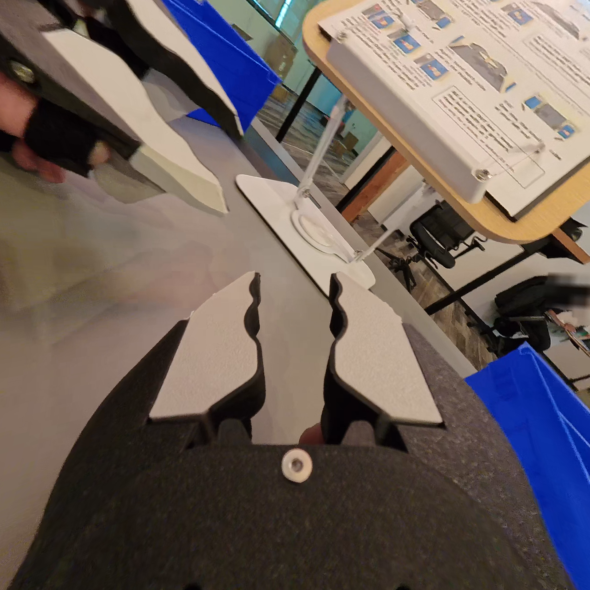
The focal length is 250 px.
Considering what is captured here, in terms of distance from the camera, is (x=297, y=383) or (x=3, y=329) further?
(x=297, y=383)

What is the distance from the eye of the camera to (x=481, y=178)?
0.698ft

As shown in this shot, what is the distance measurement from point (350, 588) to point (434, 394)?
46mm

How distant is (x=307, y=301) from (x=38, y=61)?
223 mm

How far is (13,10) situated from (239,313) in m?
0.13

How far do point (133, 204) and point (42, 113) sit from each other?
101 millimetres

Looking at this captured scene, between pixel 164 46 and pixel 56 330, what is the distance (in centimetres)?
16.2

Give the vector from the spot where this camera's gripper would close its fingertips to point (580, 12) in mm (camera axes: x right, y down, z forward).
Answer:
(347, -334, 159)

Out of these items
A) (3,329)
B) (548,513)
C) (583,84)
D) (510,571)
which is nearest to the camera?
(510,571)

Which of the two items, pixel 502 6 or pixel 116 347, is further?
pixel 502 6

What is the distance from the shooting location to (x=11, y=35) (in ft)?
0.27

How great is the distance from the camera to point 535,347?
3.16 metres

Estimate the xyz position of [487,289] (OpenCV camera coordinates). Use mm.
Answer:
(2901, -81, 3735)

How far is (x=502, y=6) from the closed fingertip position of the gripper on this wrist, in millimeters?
416

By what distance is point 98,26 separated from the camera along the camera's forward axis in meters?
0.13

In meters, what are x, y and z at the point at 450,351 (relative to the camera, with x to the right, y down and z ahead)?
(0.271, 0.099, 0.431)

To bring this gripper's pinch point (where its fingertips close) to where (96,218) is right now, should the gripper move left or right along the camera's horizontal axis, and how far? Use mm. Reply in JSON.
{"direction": "left", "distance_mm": 139}

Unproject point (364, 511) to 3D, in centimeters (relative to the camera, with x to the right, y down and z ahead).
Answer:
(1.2, 3.8, 4.3)

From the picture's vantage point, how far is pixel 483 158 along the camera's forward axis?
0.23 m

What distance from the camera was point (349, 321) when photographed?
0.303 ft

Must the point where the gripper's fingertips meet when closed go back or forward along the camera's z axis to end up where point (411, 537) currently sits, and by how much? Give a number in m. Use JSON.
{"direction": "back", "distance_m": 0.102}

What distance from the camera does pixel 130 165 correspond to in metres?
0.13

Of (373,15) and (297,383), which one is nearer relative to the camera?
(297,383)

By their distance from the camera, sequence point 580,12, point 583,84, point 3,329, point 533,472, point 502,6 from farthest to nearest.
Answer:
point 580,12, point 502,6, point 583,84, point 533,472, point 3,329

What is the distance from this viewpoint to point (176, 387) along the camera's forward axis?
68mm

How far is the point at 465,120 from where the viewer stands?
0.24m

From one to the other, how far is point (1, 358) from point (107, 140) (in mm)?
105
